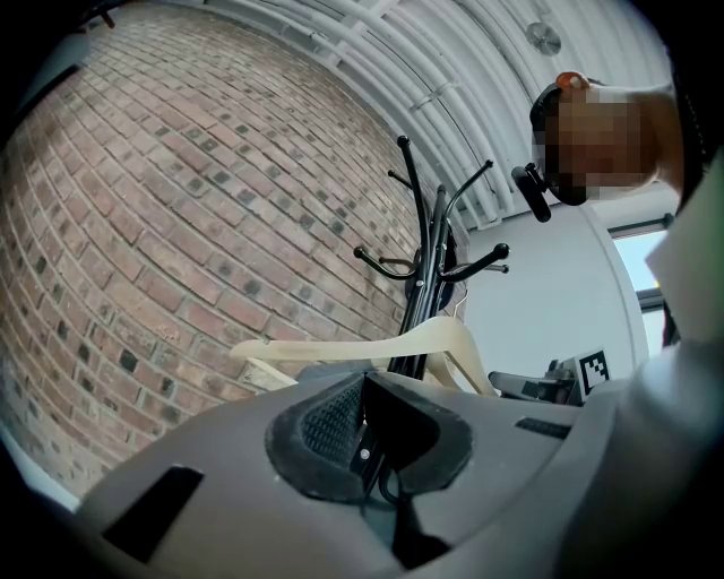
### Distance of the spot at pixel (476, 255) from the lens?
about 130.8 centimeters

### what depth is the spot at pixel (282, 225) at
about 41.5 centimeters

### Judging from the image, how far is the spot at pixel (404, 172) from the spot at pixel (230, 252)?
about 95.8 centimeters

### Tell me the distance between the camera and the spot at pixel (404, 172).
about 85.8 centimeters

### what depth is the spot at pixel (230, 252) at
about 32.9 centimeters

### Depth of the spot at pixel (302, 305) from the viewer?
about 42.8 centimeters

